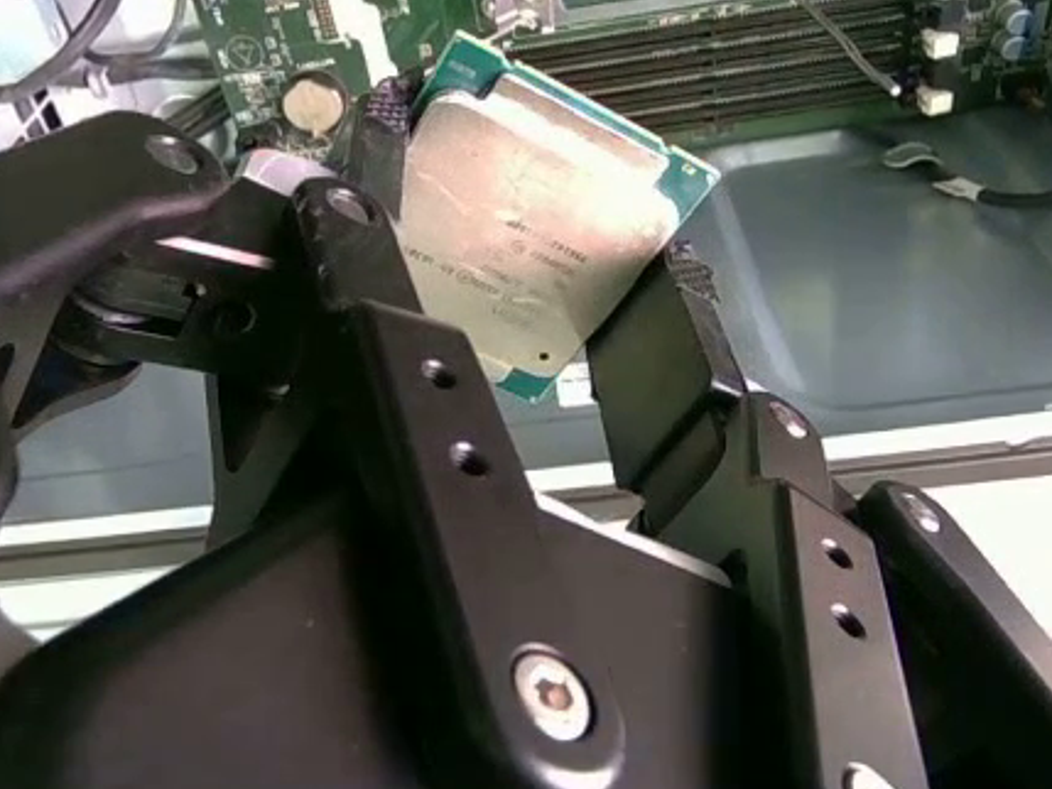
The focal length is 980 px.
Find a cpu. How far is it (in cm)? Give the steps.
Position in the image: (530, 214)
Edge pixels: (405, 142), (627, 291)
Size in pixels = √((627 - 405)² + (291 - 142)²) = 267 px
Actual size ≈ 4.2 cm
Distance = focal length · actual size / size in pixels = 980 · 4.2 / 267 = 15.4 cm
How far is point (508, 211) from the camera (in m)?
0.149
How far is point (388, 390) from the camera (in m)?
0.084
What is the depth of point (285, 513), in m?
0.079
